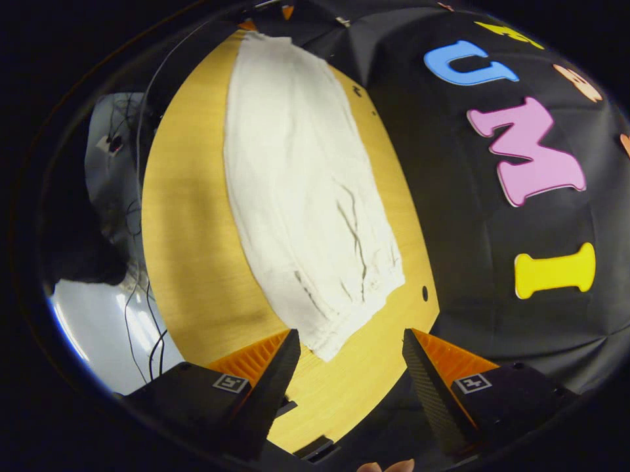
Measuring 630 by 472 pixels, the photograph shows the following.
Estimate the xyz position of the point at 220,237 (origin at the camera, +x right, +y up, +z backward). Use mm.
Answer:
(-90, -1, -184)

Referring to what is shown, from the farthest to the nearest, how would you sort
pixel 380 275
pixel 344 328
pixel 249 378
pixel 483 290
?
1. pixel 483 290
2. pixel 380 275
3. pixel 344 328
4. pixel 249 378

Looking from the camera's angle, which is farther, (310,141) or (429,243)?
(429,243)

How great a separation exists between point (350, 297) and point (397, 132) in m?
0.766

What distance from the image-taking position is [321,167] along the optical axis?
32.3 centimetres

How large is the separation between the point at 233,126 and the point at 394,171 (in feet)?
1.903

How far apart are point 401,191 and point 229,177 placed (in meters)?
0.591

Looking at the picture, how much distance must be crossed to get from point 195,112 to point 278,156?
0.135 m

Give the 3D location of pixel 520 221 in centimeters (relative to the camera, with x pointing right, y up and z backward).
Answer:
(58.6, 5.6, -38.6)

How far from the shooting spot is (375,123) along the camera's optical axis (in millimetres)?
677

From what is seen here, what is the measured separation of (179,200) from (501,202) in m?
0.727

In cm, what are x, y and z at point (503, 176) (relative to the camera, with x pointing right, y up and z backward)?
(54.0, 21.0, -40.8)

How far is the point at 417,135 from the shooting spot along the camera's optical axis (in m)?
0.635

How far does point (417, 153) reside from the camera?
652 millimetres

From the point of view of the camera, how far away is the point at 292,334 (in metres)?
0.133

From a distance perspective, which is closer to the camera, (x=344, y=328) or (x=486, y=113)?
(x=344, y=328)

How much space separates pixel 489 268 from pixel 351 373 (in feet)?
1.869

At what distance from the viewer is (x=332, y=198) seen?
321 millimetres

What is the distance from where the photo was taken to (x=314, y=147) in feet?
1.056

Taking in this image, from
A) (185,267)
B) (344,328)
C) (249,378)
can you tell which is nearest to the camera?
(249,378)

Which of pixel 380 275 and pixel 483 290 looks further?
pixel 483 290

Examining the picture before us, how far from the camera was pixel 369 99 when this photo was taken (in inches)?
29.76

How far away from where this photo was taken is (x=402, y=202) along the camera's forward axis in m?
0.612
